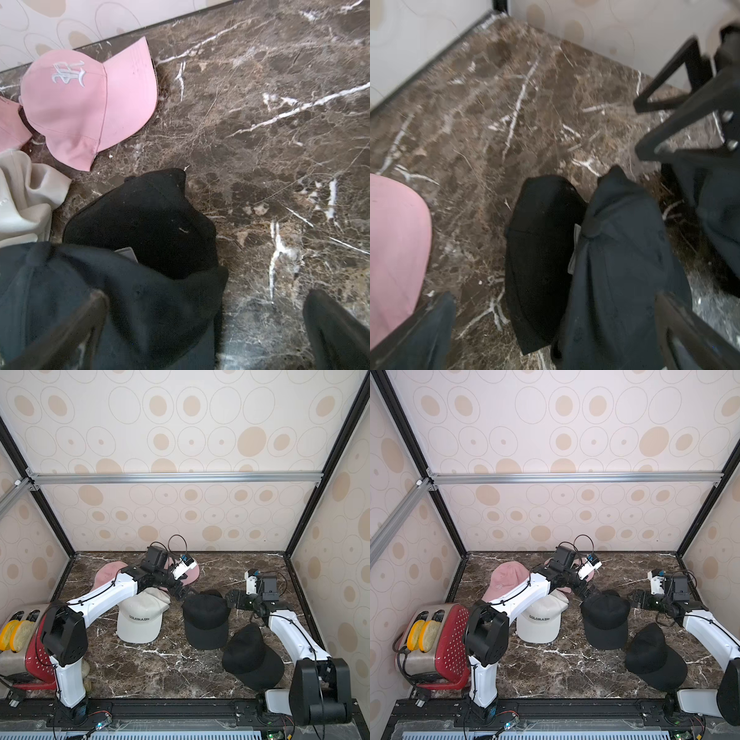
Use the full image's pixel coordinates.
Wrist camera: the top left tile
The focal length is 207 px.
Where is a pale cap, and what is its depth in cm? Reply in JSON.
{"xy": [8, 191], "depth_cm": 26.9}
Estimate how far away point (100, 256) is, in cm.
13.8
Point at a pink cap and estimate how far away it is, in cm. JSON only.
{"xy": [85, 102], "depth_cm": 29.9}
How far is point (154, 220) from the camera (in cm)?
19.0
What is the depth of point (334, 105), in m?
0.24
